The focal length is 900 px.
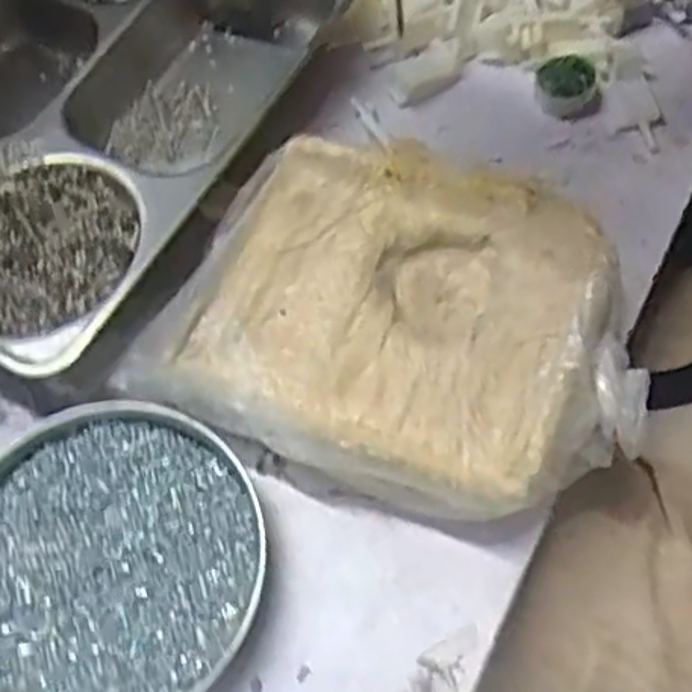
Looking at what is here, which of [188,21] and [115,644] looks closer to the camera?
[115,644]

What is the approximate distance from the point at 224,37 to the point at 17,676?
366mm

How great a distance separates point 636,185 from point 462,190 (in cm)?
10.2

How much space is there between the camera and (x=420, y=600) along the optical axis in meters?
0.383

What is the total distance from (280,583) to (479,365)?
12.9 cm

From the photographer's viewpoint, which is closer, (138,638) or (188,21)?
(138,638)

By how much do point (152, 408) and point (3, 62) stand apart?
0.880ft

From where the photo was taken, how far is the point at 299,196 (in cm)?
45.7

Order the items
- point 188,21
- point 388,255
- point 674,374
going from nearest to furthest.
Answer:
point 388,255
point 674,374
point 188,21

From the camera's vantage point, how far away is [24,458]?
41.5 cm

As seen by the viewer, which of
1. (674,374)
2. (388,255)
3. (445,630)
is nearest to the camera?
(445,630)

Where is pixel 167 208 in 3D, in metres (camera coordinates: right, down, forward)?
(-0.088, -0.069, 0.453)

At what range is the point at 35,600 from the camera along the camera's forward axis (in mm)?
394

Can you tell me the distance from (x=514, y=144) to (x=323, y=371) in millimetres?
177

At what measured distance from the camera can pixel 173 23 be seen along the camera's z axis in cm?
53.5

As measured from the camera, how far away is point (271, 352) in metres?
0.416

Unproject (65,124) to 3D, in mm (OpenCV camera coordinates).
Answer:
(-149, -118, 489)

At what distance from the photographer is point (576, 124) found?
0.486m

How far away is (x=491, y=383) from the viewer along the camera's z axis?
1.309 feet

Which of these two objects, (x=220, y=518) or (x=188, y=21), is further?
(x=188, y=21)

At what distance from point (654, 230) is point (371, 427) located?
18.1 cm

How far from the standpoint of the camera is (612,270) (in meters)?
0.409

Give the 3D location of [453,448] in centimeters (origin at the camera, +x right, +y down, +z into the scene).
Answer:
(4.6, 4.4, 38.5)
